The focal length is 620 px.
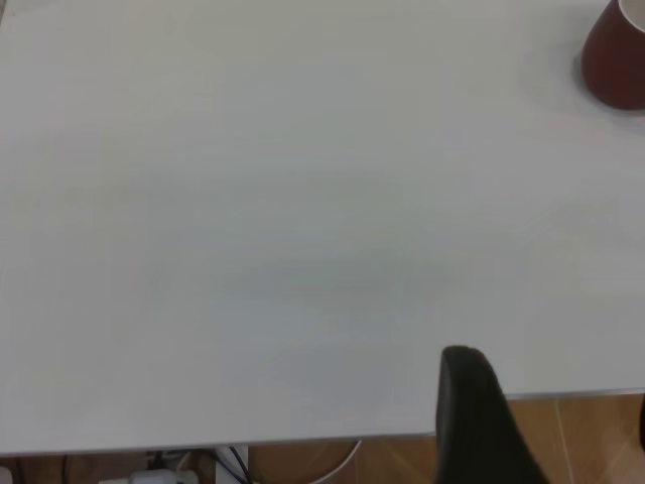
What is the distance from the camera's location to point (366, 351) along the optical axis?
0.461m

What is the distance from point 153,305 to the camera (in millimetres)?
481

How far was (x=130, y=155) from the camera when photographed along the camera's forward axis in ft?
1.770

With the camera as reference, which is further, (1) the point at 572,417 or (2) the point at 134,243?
(1) the point at 572,417

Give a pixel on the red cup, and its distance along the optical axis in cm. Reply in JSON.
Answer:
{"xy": [617, 59], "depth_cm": 49.6}

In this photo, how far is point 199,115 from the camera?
556 mm

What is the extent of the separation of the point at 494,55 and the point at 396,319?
275 mm

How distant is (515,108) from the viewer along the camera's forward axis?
1.806 feet

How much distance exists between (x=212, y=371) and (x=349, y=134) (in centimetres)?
23.4

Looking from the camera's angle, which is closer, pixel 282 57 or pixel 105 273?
pixel 105 273

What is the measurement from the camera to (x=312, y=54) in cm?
58.1

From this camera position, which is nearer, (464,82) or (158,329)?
(158,329)

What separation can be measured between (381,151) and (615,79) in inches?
7.83

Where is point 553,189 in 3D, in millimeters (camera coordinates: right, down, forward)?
(186, -50, 515)

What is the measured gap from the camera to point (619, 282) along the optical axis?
478mm

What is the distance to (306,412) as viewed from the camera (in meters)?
0.444

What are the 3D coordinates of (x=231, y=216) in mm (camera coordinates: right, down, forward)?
(-81, -28, 512)

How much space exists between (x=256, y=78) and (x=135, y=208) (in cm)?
16.5
